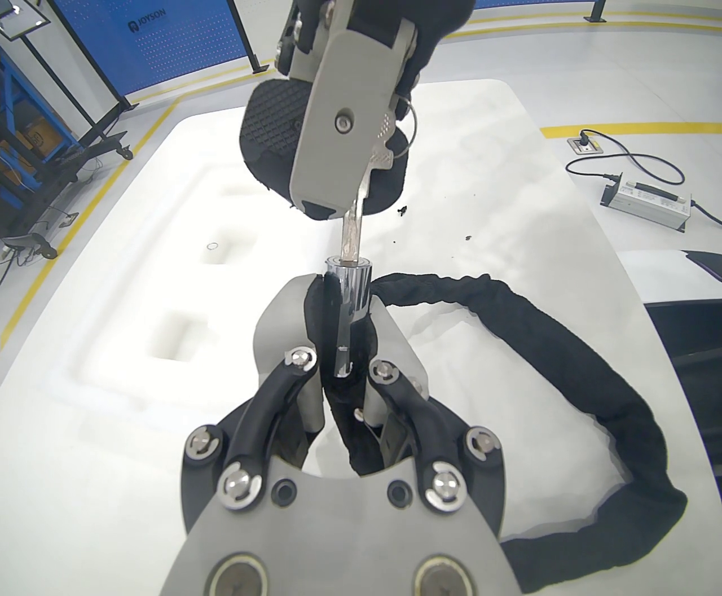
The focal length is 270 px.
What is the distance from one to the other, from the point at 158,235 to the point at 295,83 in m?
0.256

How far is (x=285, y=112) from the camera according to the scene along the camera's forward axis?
0.082 metres

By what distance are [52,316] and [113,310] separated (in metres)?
0.140

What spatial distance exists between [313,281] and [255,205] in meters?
0.198

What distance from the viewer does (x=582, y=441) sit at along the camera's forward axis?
15.9 cm

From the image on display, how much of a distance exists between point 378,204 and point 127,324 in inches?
9.10

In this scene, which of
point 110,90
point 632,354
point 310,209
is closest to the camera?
point 310,209

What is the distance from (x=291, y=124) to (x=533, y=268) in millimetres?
237

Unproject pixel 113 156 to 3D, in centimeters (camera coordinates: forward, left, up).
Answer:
(205.5, 188.0, 119.0)

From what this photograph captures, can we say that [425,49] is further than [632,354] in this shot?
No

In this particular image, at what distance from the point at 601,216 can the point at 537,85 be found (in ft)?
3.909

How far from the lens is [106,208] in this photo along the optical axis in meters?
1.602

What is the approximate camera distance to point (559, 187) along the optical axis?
0.908 ft

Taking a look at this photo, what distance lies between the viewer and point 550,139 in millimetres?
1227

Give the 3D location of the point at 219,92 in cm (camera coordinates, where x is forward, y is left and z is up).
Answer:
(230.9, 113.0, 188.5)

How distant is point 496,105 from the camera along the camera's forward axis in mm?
378

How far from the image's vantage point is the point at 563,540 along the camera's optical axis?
4.97 inches

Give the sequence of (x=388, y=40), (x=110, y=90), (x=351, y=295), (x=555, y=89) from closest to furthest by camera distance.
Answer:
1. (x=388, y=40)
2. (x=351, y=295)
3. (x=555, y=89)
4. (x=110, y=90)

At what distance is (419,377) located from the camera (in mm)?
90

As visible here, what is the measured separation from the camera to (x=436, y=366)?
19.8cm

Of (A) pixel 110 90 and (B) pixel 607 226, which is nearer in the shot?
(B) pixel 607 226

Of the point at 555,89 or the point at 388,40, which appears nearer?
the point at 388,40

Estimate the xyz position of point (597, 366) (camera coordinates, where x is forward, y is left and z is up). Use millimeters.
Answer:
(161, -159, -40)
